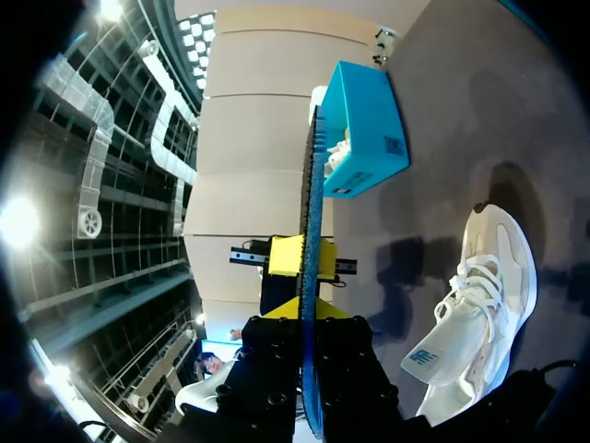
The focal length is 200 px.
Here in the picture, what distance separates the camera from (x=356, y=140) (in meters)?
0.339

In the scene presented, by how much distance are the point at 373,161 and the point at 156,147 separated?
259.88 inches

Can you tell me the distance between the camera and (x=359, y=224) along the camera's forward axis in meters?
0.630

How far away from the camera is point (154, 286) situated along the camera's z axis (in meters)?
4.704

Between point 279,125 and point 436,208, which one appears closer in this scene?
point 436,208

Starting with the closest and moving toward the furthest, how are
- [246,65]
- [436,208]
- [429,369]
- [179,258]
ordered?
[429,369]
[436,208]
[246,65]
[179,258]

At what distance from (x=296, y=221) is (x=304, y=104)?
117.4cm

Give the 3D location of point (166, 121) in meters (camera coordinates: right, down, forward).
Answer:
(-4.509, -3.365, 4.267)

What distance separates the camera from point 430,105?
0.873 ft

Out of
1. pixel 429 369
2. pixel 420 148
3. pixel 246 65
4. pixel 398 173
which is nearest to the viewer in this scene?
pixel 429 369

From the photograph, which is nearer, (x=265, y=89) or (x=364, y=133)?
(x=364, y=133)

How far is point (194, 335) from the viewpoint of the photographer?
6.903 metres

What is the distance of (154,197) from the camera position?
4992 millimetres

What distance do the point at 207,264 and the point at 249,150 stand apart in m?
1.142

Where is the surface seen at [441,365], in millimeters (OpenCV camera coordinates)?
(103, 108, 94)

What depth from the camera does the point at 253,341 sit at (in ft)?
0.224

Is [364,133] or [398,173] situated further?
[398,173]

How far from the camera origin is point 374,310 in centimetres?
49.9

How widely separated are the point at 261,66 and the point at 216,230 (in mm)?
1674

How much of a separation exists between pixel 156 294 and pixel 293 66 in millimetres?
7058

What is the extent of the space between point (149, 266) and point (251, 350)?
756.4 centimetres

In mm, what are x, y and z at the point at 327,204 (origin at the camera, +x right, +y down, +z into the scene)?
(174, -199, 1698)

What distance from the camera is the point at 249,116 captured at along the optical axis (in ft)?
5.308
